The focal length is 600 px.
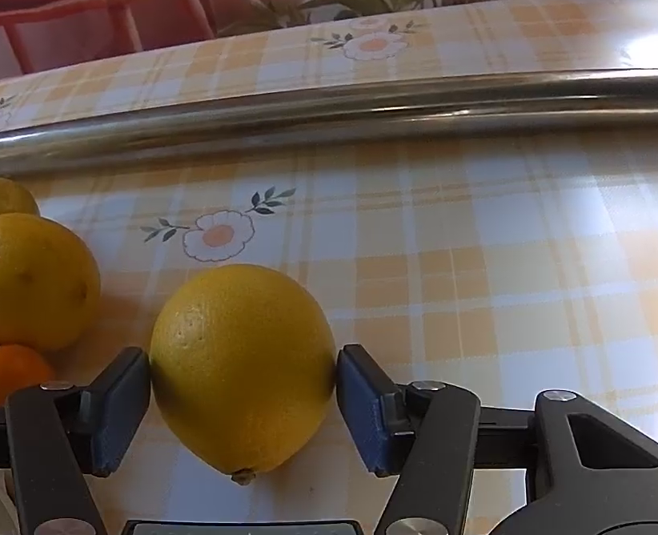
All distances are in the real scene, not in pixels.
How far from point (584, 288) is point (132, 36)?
2.169 feet

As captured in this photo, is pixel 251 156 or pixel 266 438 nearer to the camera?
pixel 266 438

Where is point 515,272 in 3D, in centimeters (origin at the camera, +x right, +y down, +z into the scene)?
(6.9, 0.3, 21.5)

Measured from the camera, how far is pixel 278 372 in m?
0.14

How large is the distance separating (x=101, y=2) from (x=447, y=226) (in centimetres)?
60.9

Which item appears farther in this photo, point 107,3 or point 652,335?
point 107,3

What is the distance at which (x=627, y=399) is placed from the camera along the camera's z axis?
17.5 centimetres

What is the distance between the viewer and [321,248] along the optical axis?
23.9 cm

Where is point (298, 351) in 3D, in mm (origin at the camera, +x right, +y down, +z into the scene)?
(-7, 19, 138)

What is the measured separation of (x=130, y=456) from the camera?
0.618 ft

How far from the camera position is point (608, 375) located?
0.18 m

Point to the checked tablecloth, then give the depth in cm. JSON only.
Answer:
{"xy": [551, 299], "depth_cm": 20.5}

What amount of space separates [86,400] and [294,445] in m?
0.06

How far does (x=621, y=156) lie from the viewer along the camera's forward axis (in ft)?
0.80

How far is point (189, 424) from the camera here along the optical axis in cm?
13.6

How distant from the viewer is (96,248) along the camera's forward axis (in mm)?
258

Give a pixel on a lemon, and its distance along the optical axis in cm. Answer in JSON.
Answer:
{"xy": [242, 368], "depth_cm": 13.2}

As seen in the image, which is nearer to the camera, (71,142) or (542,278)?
(542,278)

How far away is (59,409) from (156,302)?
143 millimetres
